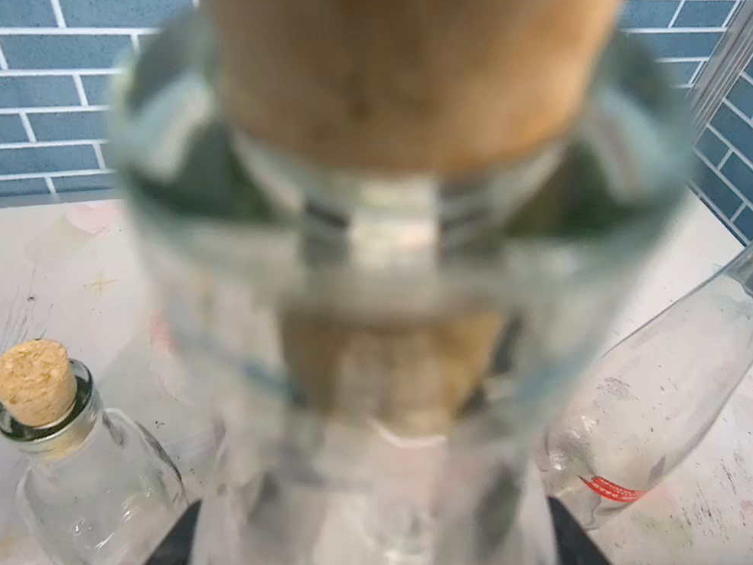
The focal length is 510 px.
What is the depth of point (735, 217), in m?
0.722
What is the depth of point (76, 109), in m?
0.540
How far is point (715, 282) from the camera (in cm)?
26.7
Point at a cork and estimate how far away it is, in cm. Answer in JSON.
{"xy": [30, 380], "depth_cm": 17.0}
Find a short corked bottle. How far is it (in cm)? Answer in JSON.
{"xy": [102, 498], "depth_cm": 20.8}
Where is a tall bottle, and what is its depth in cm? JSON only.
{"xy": [643, 412], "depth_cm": 30.6}
